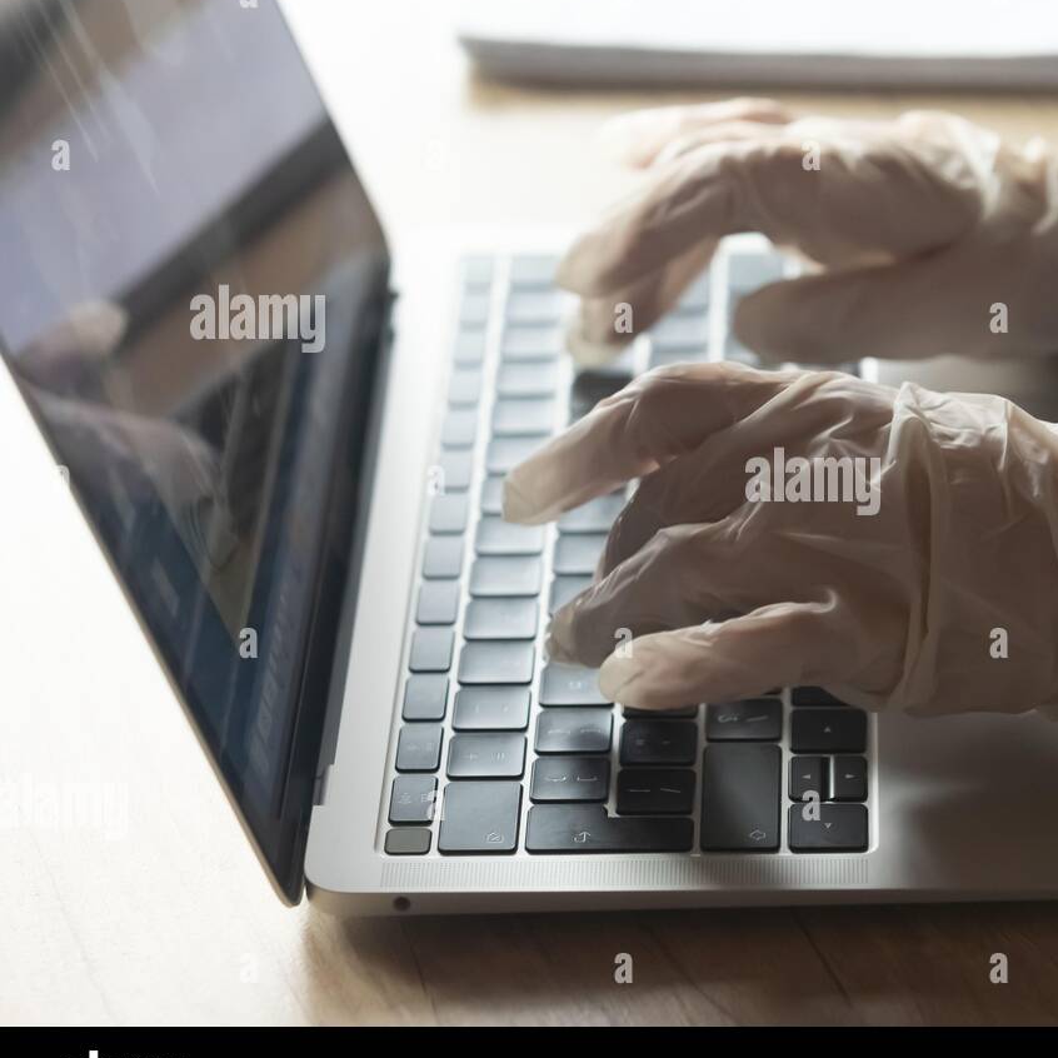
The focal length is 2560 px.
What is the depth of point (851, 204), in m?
0.695
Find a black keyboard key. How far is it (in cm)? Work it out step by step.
Pixel: (602, 831)
Edge pixels: (525, 828), (693, 836)
Size in the image = sqrt((693 - 525)^2 + (836 - 828)^2) = 168 px
True size: about 4.0 cm
Depth = focal length * true size / size in the image = 2560 * 4.0 / 168 = 61.0 cm
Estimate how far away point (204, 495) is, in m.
0.597
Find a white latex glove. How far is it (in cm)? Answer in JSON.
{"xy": [847, 565], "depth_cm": 60.9}
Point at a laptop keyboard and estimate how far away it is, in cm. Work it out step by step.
Pixel: (505, 590)
Edge pixels: (487, 258), (638, 849)
Size in the image = sqrt((638 - 487)^2 + (849 - 258)^2) = 610 px
True size: about 15.1 cm
Depth = focal length * true size / size in the image = 2560 * 15.1 / 610 = 63.4 cm
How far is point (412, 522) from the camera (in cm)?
68.4
